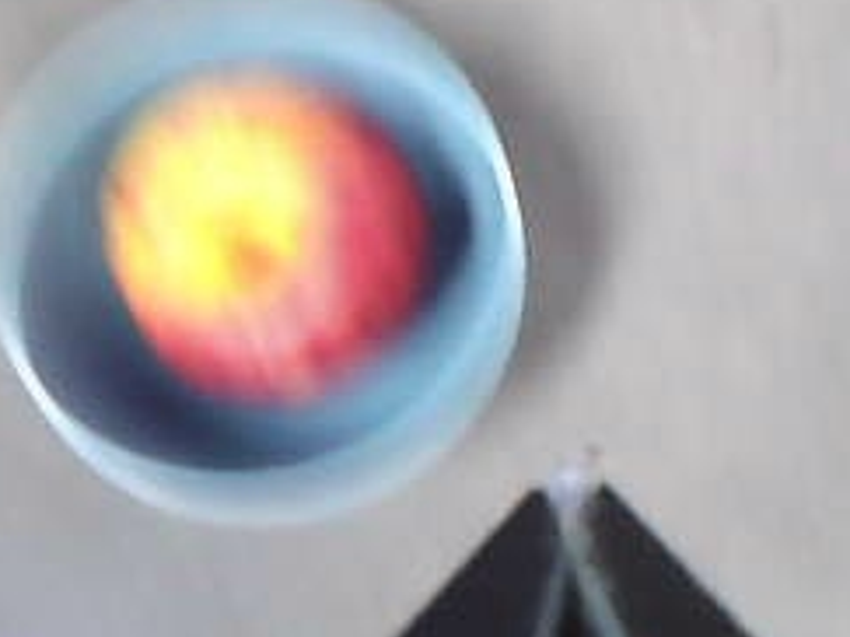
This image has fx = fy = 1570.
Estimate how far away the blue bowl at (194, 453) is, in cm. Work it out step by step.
Physical size ≈ 12.2 cm
Opposite edges: (15, 369), (494, 129)
Apparent size = sqrt((494 - 15)^2 + (369 - 129)^2) = 536 px
Distance = focal length * physical size / apparent size = 1570 * 12.2 / 536 = 35.7 cm
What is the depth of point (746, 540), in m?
0.410
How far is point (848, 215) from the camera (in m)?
0.428
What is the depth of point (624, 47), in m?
0.436
